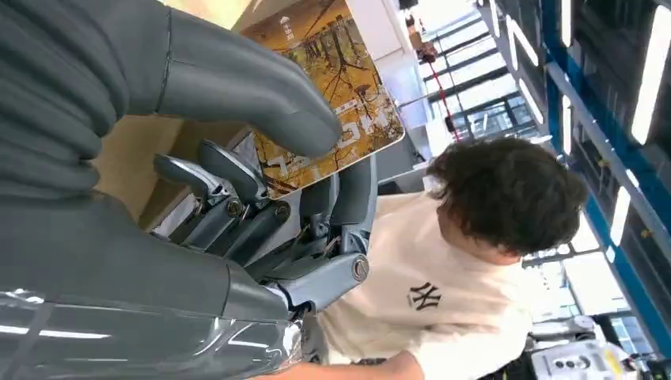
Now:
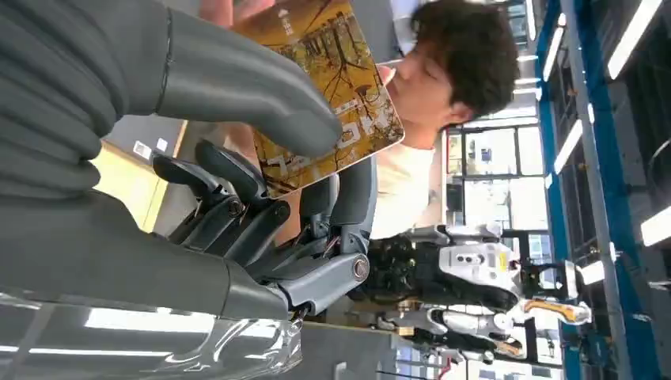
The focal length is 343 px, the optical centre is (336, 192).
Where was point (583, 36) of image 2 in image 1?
[593, 111]
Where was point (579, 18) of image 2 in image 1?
[582, 97]
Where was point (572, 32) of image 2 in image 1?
[580, 109]
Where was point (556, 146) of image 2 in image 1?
[605, 217]
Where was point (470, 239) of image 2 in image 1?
[560, 338]
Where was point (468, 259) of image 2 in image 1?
[570, 364]
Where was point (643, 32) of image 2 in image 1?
[655, 98]
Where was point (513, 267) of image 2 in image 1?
[628, 367]
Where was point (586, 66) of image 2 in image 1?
[608, 136]
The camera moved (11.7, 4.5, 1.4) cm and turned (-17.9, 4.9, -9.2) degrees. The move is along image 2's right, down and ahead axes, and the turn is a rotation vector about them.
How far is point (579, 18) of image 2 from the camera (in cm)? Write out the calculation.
In image 1: (582, 97)
Lens distortion: small
Corrected for the turn = (582, 97) rotated by (17.9, -4.9, 9.2) degrees = (588, 21)
Disparity in x = 588 − 579 = 9 px, too small to triangulate
Depth by eye ≈ 356.1 cm
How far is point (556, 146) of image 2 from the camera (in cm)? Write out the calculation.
In image 1: (605, 217)
Lens distortion: small
Corrected for the turn = (605, 217) rotated by (17.9, -4.9, 9.2) degrees = (564, 149)
Disparity in x = 564 − 556 = 8 px, too small to triangulate
Depth by eye ≈ 458.3 cm
